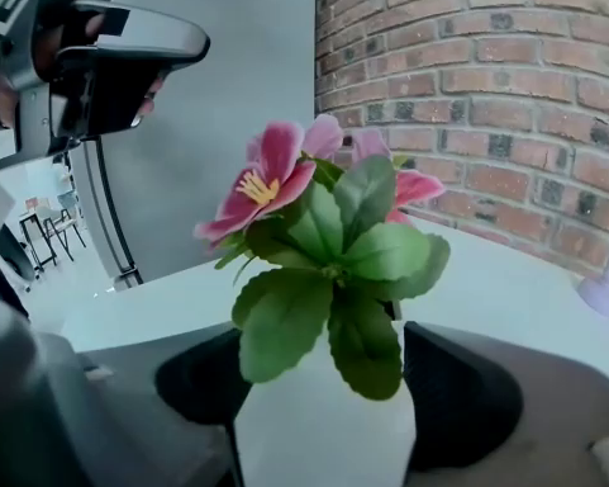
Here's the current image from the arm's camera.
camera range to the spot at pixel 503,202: 227 millimetres
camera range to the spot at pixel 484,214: 262 millimetres
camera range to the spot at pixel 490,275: 200 millimetres
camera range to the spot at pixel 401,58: 269 millimetres
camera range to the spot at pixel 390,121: 354 millimetres
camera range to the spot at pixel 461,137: 250 millimetres
